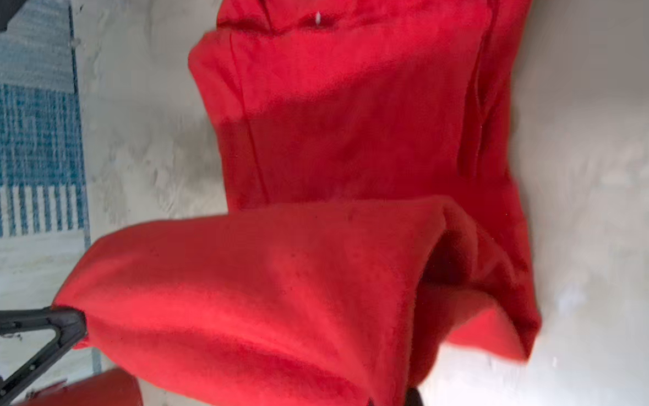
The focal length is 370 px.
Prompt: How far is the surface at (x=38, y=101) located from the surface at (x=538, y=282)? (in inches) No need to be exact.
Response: Somewhere around 30 inches.

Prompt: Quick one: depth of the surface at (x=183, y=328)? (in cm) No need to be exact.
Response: It's roughly 17 centimetres from the lens.

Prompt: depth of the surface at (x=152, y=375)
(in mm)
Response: Roughly 196 millimetres.

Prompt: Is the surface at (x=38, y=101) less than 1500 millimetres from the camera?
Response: yes

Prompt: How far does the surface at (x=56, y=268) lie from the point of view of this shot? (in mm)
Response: The depth is 691 millimetres.

